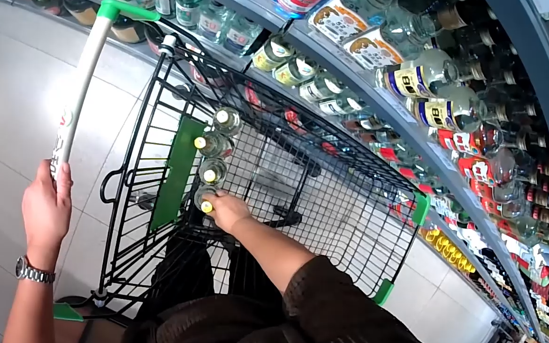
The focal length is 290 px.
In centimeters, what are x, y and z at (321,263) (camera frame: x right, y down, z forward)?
(7.0, 13.3, 40.2)

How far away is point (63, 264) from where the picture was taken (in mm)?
1506

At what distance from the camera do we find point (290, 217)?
41.18 inches

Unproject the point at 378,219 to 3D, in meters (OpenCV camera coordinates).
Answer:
(0.370, 0.159, 0.964)

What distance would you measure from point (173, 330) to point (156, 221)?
10.64 inches

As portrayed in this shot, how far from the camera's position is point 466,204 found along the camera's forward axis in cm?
70.6

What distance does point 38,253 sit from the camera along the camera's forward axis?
271 mm

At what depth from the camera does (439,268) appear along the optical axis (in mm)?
2385

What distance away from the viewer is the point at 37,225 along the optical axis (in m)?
0.280

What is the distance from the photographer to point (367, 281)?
0.896 metres

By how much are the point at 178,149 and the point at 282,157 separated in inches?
18.79

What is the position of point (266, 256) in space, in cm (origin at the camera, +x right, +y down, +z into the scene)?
(-1.3, 14.9, 49.1)

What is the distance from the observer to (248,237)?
562 millimetres

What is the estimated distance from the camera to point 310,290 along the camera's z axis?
13.71 inches
